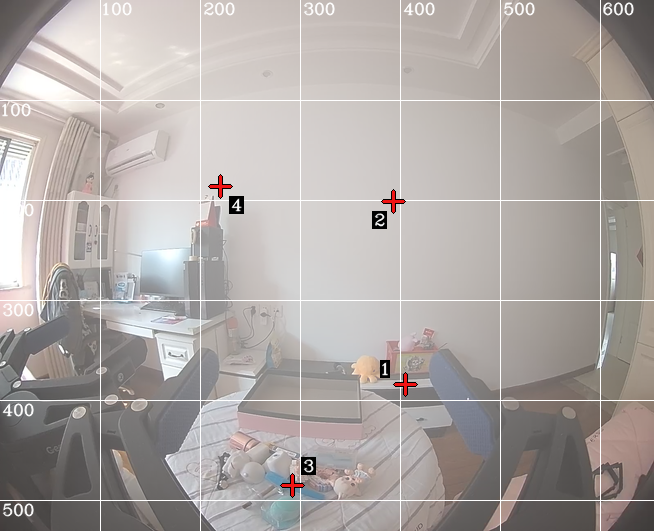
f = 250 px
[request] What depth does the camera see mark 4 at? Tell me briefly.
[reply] 1.76 m, roughly.
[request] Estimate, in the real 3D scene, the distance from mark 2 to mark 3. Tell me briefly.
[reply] 1.69 m
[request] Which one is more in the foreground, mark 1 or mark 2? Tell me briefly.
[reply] Mark 1 is closer to the camera.
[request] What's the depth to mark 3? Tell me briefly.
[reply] About 0.31 m from the camera.
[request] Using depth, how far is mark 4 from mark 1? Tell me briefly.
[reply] approx 1.90 m
